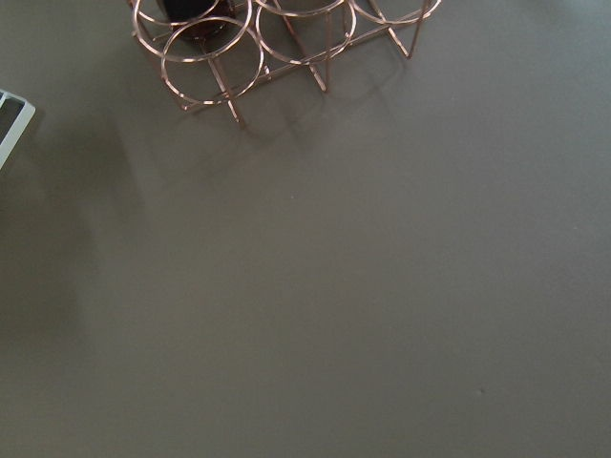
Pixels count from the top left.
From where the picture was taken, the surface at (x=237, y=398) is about 0.364m away.
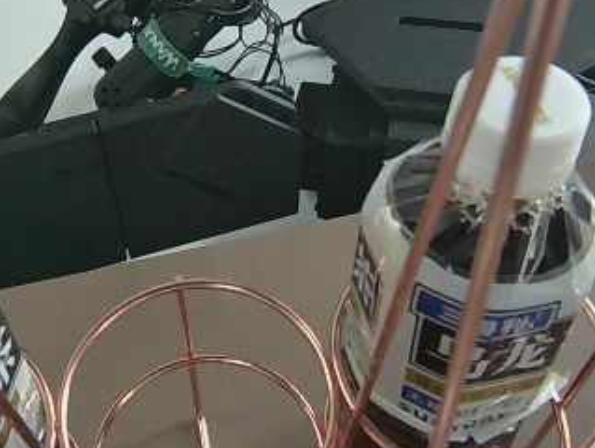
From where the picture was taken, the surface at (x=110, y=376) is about 0.396m away.
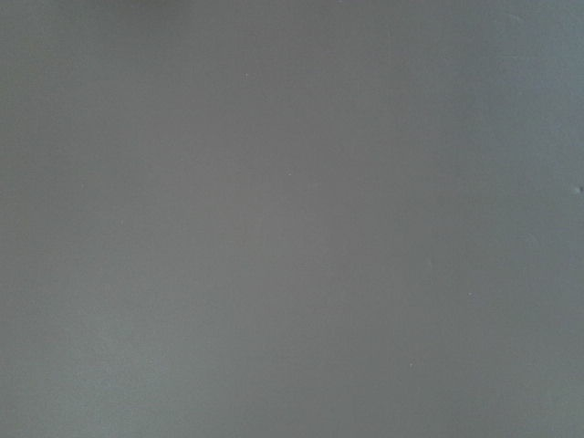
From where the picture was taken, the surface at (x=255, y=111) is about 0.327m away.
